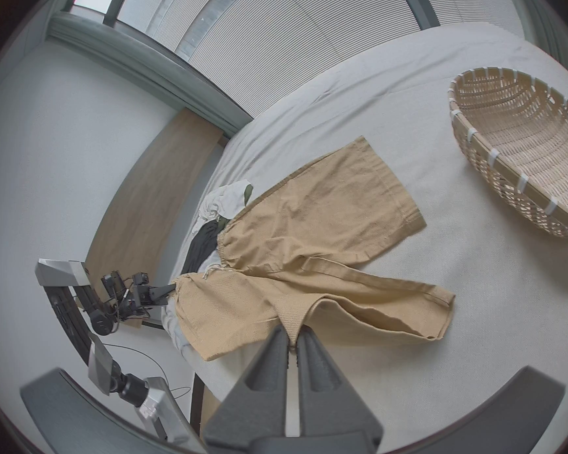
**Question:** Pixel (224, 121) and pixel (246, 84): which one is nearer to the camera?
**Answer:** The nearer one is pixel (246, 84).

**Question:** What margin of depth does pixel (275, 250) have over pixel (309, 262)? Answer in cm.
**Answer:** Looks like 6.5 centimetres.

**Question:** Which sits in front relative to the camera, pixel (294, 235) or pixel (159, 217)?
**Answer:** Pixel (294, 235), it seems.

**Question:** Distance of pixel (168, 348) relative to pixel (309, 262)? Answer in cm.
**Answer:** I get 114.4 centimetres.

